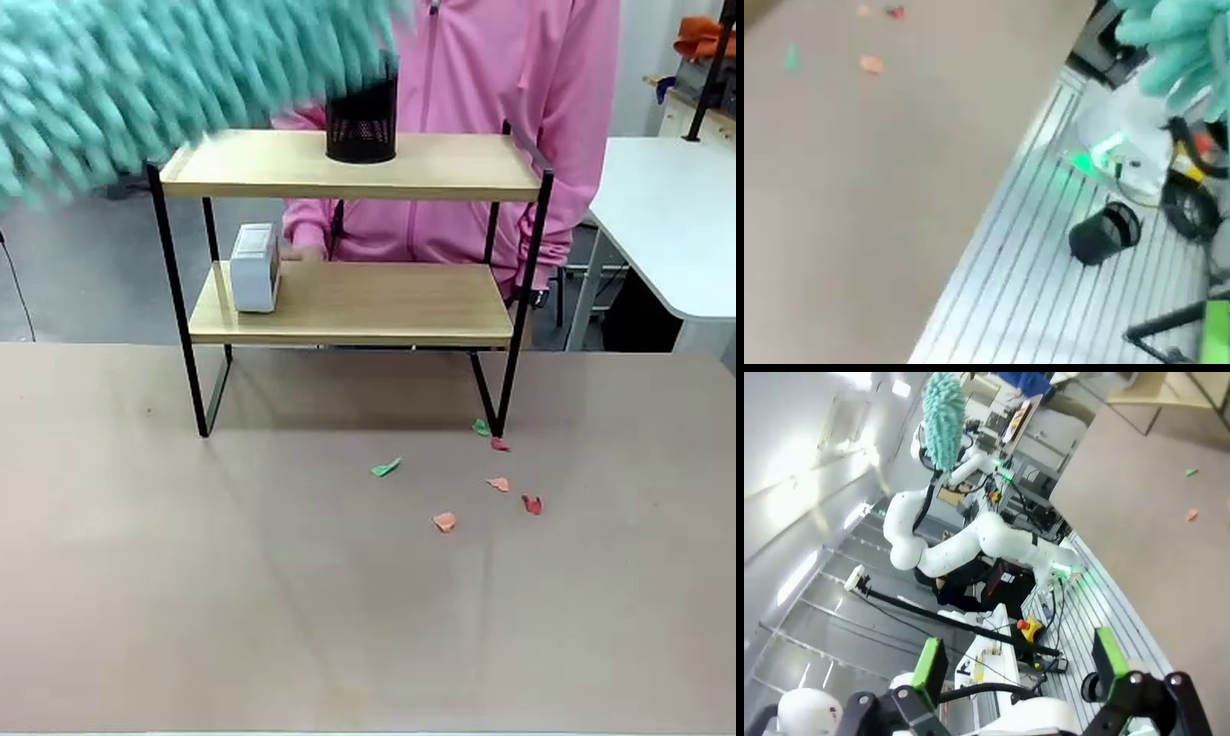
| distance from pixel (858, 129) to pixel (812, 137) (cm) | 7 |
| distant one of pixel (1180, 224), pixel (913, 172) | pixel (1180, 224) |
| farthest of pixel (1197, 244) and pixel (1047, 189) | pixel (1197, 244) |
